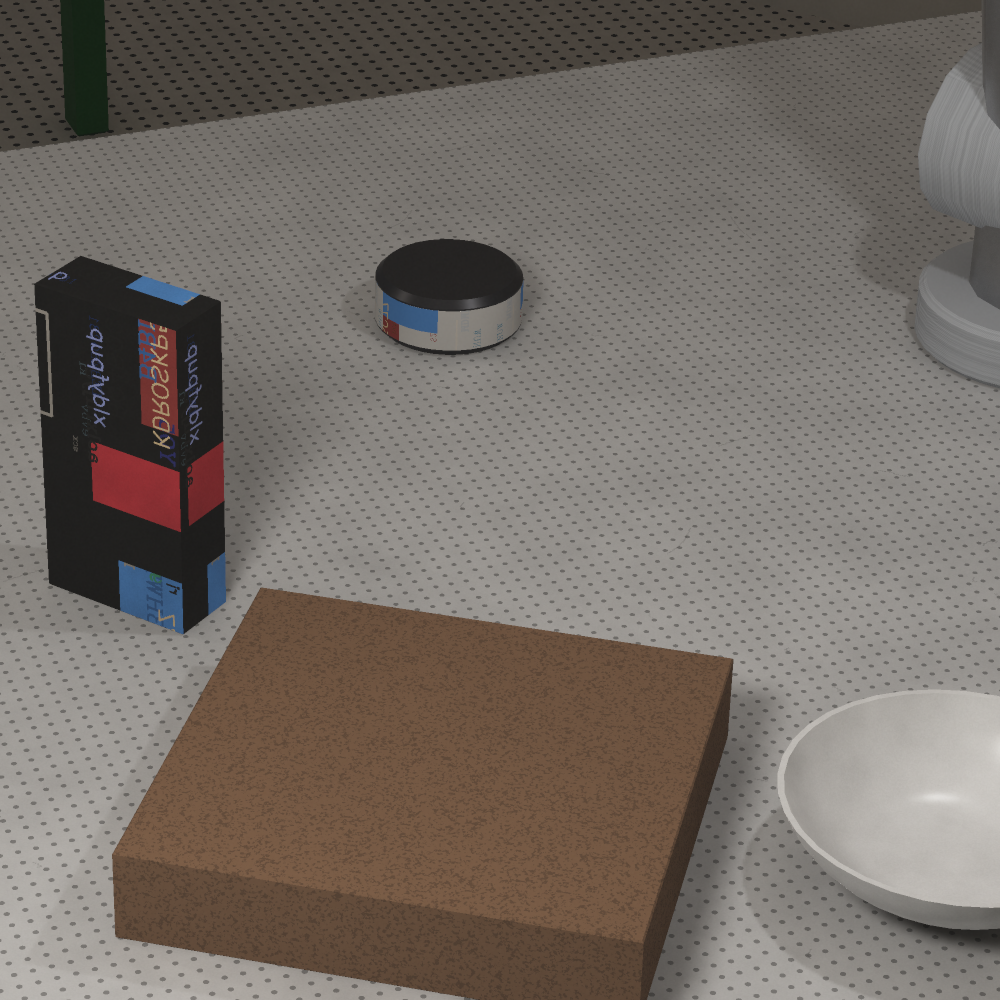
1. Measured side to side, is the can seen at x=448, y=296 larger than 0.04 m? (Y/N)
Y
